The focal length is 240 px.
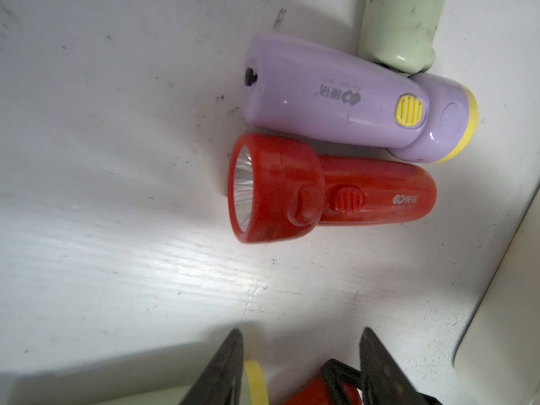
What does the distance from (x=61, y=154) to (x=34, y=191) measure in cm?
1.7

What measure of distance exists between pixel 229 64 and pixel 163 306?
0.12 metres

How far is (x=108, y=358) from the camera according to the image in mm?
138

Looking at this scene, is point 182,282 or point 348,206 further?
point 182,282

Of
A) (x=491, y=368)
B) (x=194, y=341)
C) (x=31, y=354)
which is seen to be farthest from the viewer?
(x=491, y=368)

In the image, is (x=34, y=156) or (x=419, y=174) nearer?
(x=34, y=156)

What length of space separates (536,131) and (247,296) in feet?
1.04

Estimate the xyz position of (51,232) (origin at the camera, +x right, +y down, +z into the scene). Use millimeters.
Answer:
(-88, 11, 112)

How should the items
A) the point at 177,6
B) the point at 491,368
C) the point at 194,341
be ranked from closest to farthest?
the point at 177,6 < the point at 194,341 < the point at 491,368

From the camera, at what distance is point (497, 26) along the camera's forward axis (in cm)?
16.0

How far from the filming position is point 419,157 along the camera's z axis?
4.96 inches

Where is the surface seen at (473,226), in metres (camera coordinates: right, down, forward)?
(0.206, 0.023, 0.224)

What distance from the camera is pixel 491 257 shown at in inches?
10.10

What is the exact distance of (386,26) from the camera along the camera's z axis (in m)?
0.10

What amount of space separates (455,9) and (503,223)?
8.79 inches

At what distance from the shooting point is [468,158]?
0.629 feet

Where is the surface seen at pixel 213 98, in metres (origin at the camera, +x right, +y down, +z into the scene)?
(-0.025, -0.045, 0.116)

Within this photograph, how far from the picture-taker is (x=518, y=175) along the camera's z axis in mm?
228

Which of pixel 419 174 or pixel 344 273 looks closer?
pixel 419 174

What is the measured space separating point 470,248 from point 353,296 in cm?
15.3

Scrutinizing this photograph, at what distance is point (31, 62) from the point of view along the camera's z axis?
9.5 centimetres

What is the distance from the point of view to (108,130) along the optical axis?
0.354 feet

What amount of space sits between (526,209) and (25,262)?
428mm
